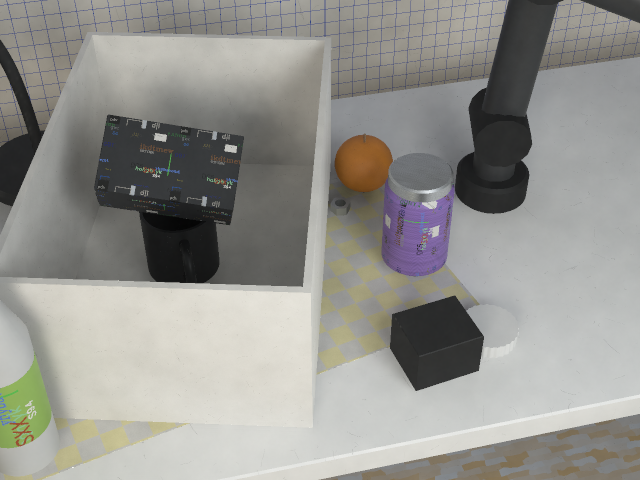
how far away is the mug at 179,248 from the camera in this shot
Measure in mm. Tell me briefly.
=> Approximately 977 millimetres.
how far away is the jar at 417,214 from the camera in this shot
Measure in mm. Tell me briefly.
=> Approximately 966 millimetres.
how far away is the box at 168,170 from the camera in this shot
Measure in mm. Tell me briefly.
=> Approximately 922 millimetres.
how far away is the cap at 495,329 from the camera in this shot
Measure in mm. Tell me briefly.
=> Approximately 956 millimetres.
